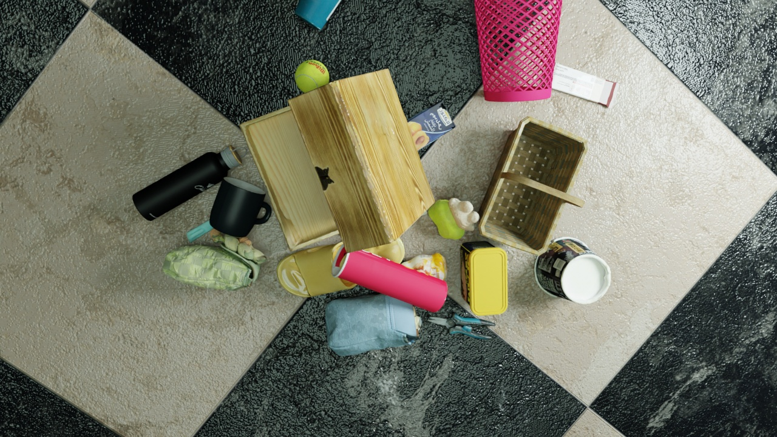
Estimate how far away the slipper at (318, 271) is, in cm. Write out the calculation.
Edges: (277, 278), (404, 253)
Physical size across the line of sight ≈ 25.9 cm
Apparent size = √((404 − 277)² + (278 − 253)²) = 129 px
Focal length ≈ 560 px
Depth = focal length × physical size ÷ apparent size = 560 × 25.9 ÷ 129 = 112.4 cm
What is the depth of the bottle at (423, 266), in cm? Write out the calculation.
Edges: (401, 263), (445, 278)
Physical size across the line of sight ≈ 9.7 cm
Apparent size = √((445 − 401)² + (278 − 263)²) = 46 px
Depth = focal length × physical size ÷ apparent size = 560 × 9.7 ÷ 46 = 118.1 cm
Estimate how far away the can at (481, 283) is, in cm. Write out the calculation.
Edges: (483, 241), (485, 315)
Physical size across the line of sight ≈ 15.3 cm
Apparent size = √((485 − 483)² + (315 − 241)²) = 74 px
Depth = focal length × physical size ÷ apparent size = 560 × 15.3 ÷ 74 = 115.8 cm
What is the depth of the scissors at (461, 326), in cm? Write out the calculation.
Edges: (428, 318), (495, 325)
Physical size across the line of sight ≈ 14.6 cm
Apparent size = √((495 − 428)² + (325 − 318)²) = 67 px
Depth = focal length × physical size ÷ apparent size = 560 × 14.6 ÷ 67 = 122.0 cm
